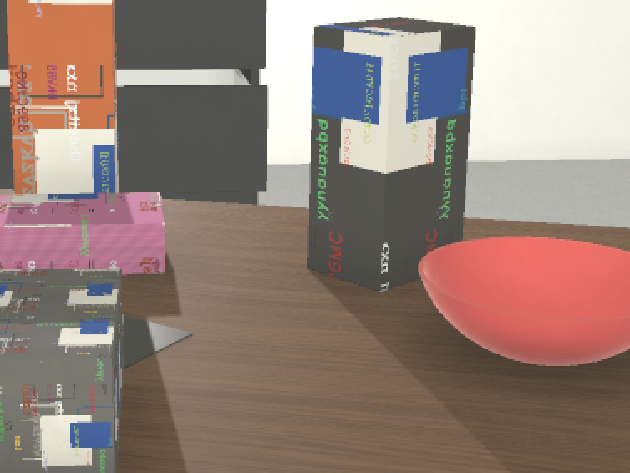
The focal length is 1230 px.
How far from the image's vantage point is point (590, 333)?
68.5 centimetres

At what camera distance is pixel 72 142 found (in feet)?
3.057

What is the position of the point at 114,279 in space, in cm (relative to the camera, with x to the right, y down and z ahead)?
(-10.6, 2.3, 65.3)

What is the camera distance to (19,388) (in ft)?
1.800

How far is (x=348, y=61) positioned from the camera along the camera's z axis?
2.718ft

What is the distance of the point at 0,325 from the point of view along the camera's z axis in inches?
23.05

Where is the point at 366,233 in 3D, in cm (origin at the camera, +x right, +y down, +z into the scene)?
(3.6, -0.2, 84.7)

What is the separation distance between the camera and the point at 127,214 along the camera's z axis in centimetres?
88.1

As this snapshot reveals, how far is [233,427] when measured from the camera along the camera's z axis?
64.1 cm

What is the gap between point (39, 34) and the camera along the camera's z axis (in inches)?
35.64

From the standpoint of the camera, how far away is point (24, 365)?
0.546 metres
